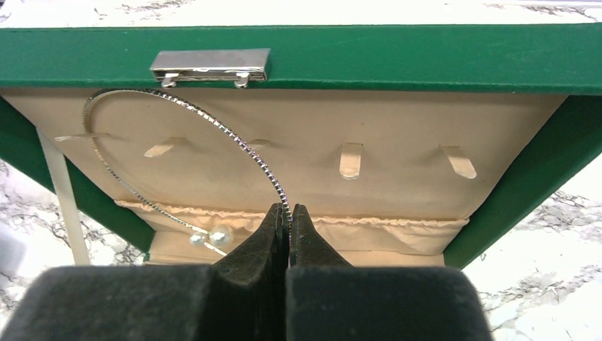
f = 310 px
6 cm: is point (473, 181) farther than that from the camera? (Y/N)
Y
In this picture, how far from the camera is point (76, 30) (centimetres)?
10.4 cm
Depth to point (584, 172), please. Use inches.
11.1 in
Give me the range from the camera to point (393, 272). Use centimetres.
3.3 cm
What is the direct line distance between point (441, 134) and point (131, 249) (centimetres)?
30.2 cm
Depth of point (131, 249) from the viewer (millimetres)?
302 mm
